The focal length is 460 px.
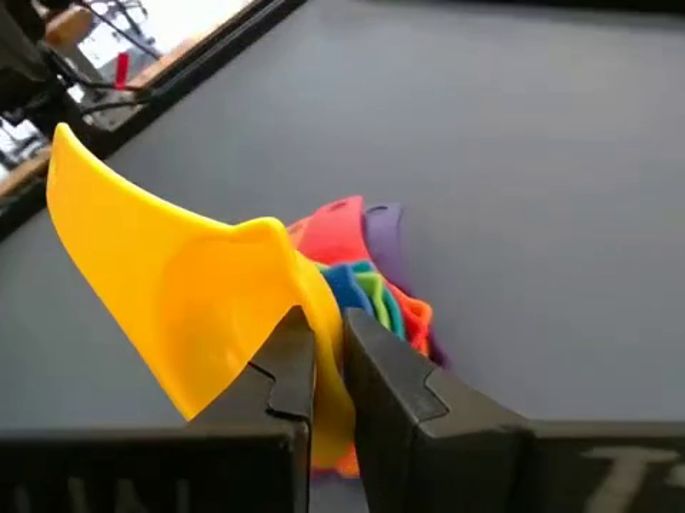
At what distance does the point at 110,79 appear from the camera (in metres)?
0.547

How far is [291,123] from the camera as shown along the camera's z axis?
416 mm

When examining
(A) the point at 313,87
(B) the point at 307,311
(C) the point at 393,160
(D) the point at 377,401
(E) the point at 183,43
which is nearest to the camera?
(D) the point at 377,401

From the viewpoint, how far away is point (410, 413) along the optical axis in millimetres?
64

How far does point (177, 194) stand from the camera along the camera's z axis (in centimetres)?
41.4

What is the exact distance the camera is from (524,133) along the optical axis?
30.5cm

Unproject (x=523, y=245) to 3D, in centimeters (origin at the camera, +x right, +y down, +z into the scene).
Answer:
(9.3, -0.5, 25.5)

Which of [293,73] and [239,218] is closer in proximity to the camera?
[239,218]

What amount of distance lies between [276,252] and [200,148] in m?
0.386

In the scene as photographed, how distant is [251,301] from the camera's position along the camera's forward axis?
0.108 meters

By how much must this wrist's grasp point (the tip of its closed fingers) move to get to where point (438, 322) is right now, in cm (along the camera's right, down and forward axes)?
(4.9, 1.5, 13.4)

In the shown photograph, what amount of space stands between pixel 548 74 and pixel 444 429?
33.3 centimetres

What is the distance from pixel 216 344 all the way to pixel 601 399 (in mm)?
162

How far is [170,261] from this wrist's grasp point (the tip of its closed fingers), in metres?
0.046

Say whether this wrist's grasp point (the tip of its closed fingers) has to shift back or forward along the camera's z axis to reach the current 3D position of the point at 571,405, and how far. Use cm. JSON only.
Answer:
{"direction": "forward", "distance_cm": 9.1}

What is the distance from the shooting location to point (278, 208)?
1.142 feet

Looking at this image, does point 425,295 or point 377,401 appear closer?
point 377,401

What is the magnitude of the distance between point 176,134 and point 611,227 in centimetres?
41.4

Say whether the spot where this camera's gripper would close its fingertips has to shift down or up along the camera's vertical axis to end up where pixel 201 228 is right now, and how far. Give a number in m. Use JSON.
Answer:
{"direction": "up", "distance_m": 0.025}

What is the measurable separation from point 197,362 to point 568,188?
8.93 inches

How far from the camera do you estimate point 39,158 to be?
554 mm

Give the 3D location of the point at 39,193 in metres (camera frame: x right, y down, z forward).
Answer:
(-0.350, -0.074, 0.507)

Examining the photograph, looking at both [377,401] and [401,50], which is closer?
[377,401]

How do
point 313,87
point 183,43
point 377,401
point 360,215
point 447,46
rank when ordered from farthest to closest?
point 183,43 → point 313,87 → point 447,46 → point 360,215 → point 377,401

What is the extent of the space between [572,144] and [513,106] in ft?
0.185

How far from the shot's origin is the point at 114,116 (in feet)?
1.733

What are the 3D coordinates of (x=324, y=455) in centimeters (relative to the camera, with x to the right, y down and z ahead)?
(-0.4, 4.1, 9.6)
